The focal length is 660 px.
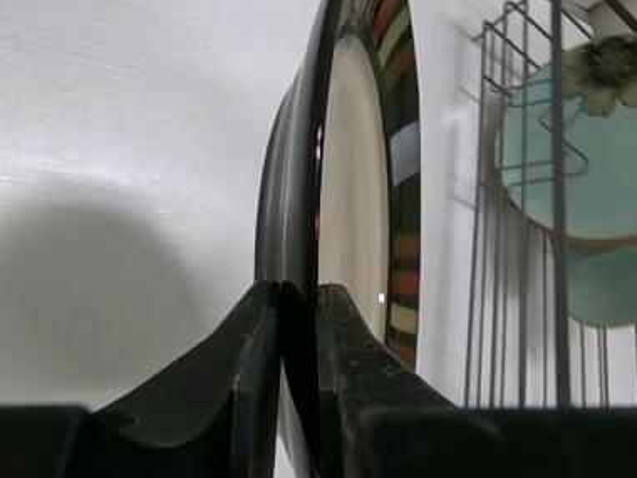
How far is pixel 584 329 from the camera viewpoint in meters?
0.640

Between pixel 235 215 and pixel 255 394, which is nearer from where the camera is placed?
pixel 255 394

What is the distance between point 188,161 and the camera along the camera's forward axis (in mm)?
376

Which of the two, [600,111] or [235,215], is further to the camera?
[600,111]

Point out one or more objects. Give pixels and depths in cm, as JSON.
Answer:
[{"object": "pale green plate", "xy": [631, 138], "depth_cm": 54.0}]

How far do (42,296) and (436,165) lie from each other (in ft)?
1.073

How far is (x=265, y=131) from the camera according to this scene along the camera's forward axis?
417mm

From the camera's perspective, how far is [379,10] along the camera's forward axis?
0.756ft

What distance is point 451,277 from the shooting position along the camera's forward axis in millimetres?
512

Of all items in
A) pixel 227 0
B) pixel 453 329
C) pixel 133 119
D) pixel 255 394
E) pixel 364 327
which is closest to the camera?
pixel 255 394

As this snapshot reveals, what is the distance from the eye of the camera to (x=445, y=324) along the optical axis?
497mm

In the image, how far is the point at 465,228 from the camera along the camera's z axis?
0.537m

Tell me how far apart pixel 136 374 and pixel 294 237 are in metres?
0.231

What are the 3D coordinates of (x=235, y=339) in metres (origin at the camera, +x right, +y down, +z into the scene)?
(-0.013, 0.016, 0.106)

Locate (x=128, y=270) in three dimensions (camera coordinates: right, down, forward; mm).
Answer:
(-98, 16, 340)

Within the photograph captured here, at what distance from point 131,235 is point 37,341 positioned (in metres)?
0.071

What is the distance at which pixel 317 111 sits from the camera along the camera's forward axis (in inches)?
5.11

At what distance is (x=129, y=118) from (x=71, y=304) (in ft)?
0.348
